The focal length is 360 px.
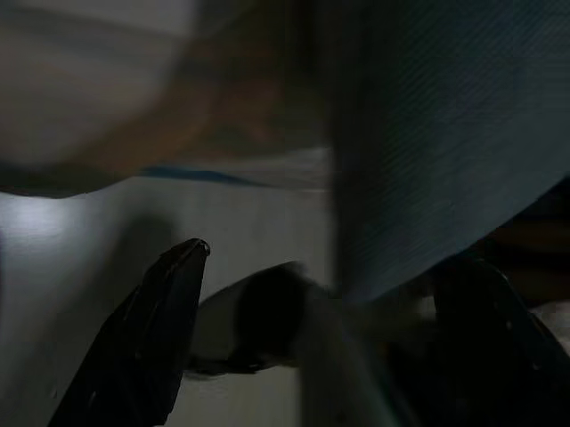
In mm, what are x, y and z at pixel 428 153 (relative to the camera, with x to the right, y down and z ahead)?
(29, -12, 73)

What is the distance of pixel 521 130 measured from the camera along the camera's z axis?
0.248 ft

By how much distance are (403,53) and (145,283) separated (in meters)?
0.075

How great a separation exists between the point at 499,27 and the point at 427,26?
13 millimetres

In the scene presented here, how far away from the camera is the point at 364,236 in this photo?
0.269 ft

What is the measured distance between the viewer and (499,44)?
6.8 cm

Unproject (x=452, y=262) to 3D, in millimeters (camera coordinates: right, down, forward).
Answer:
(39, 12, 84)

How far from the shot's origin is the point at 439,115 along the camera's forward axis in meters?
0.071

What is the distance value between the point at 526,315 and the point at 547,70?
50 mm

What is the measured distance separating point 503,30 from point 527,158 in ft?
0.094

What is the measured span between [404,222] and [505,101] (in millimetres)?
31

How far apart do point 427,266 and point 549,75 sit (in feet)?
0.155

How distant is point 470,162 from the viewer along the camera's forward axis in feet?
0.248

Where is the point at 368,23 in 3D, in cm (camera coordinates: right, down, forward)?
(1.7, -3.8, 7.2)

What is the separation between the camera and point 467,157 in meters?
0.075

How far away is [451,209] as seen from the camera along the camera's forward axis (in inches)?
3.14

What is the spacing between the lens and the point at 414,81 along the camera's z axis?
0.070 meters

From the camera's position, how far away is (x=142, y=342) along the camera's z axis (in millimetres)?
71
